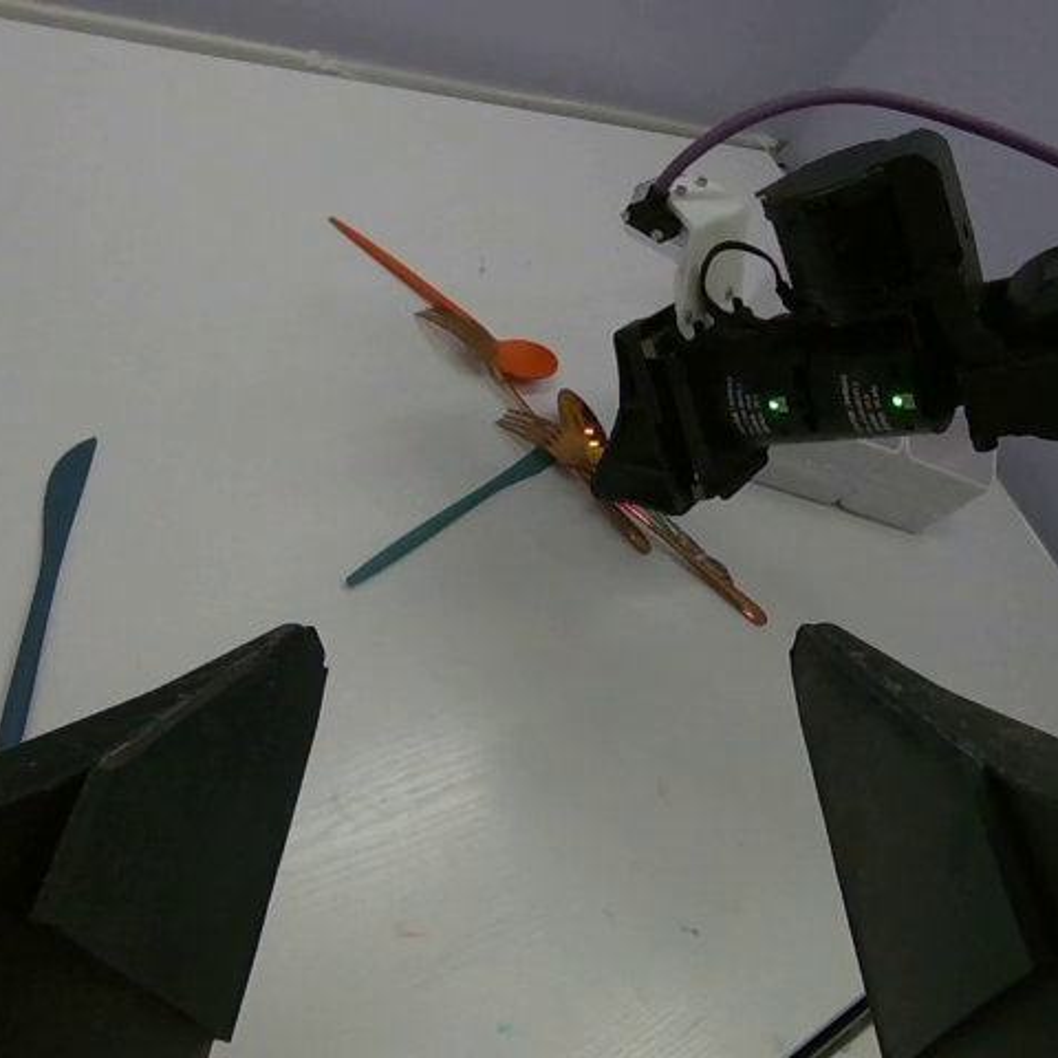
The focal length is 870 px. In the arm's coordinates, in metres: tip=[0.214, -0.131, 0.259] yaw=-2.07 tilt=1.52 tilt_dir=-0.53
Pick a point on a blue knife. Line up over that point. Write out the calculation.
Blue knife: pixel (45, 583)
Where the gripper would land: (275, 925)
Gap right in the picture ≈ -0.121 m
Gap up in the picture ≈ 0.123 m
Picture right, in the arm's axes = (cos(yaw), sin(yaw)) = (cos(-2.07), sin(-2.07)) = (-0.479, -0.878)
Picture up, in the arm's axes = (-sin(yaw), cos(yaw)) = (0.878, -0.479)
Move = gap right · picture right + gap up · picture up = -0.121 · (-0.479, -0.878) + 0.123 · (0.878, -0.479) = (0.166, 0.047) m
New position = tip + move = (0.214, -0.131) + (0.166, 0.047) = (0.380, -0.084) m
Length of the move = √(0.166² + 0.047²) = 0.173 m
Lined up before moving (within 0.02 m)? 0.173 ≥ 0.02, so no
